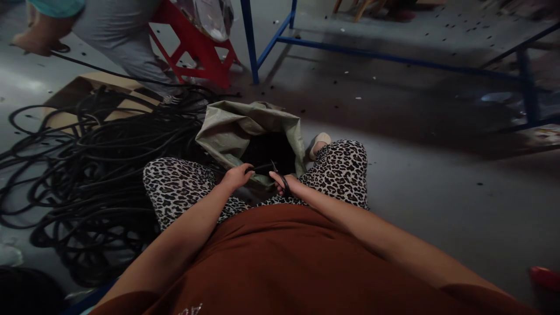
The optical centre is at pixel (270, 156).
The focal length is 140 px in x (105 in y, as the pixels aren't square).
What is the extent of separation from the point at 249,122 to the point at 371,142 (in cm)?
80.6

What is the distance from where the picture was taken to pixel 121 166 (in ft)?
1.946

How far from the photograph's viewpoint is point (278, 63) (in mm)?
1067

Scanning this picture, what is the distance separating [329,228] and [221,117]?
47.6 centimetres

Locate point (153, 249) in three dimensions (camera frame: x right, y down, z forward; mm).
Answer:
(-177, 187, 209)

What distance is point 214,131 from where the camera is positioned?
500 millimetres

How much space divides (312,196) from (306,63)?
1314mm

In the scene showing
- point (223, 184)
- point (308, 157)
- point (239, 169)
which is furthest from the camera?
point (308, 157)

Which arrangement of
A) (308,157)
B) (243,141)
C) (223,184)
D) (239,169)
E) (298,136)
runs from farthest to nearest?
(308,157) → (243,141) → (298,136) → (239,169) → (223,184)

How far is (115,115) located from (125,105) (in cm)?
13.1

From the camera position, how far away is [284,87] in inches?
39.35

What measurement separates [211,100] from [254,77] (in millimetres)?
361

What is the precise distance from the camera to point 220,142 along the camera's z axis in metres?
0.552

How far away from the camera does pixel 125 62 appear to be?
2.038 ft

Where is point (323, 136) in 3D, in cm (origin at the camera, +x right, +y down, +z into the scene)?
(31.7, -15.7, 82.3)

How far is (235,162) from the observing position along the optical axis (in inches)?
25.07

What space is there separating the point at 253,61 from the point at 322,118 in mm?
622

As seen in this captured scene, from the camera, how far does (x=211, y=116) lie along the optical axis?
48.2cm

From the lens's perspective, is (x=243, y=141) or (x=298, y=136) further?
(x=243, y=141)

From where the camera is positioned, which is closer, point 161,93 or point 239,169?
point 239,169

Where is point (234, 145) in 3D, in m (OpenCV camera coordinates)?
(-0.155, -0.063, 0.591)

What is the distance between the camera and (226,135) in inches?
22.34

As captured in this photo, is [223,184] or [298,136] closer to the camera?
[223,184]
